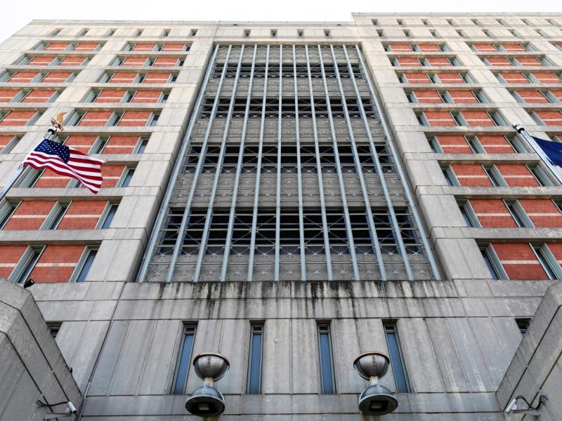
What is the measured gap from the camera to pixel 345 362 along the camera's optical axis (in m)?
15.3

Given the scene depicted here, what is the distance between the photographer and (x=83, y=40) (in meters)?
39.3

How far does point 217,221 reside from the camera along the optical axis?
24118 millimetres

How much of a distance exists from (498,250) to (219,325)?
40.6 ft

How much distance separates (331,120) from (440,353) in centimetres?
1807

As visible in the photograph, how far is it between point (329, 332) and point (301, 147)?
48.4 feet

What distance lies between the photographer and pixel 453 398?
14254 mm

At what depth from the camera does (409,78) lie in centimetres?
3310

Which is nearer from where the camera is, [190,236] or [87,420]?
[87,420]

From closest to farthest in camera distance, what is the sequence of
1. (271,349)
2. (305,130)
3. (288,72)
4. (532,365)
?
(532,365), (271,349), (305,130), (288,72)

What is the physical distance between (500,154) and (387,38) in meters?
17.4

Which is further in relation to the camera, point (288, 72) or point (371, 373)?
point (288, 72)

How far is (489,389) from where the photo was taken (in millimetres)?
14445

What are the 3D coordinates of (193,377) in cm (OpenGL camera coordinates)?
(-279, -533, -1513)

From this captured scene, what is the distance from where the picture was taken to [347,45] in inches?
1548

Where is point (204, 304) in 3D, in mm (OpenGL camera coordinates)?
(-2768, -3413, -17227)

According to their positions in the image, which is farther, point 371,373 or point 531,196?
point 531,196

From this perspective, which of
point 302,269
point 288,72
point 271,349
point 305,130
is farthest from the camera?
point 288,72

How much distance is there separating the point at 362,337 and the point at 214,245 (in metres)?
8.62

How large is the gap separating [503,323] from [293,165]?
47.2 ft

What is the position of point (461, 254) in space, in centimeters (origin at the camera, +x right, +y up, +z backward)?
(753, -183, -1939)

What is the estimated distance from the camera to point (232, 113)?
3151 centimetres

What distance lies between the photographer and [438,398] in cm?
1431
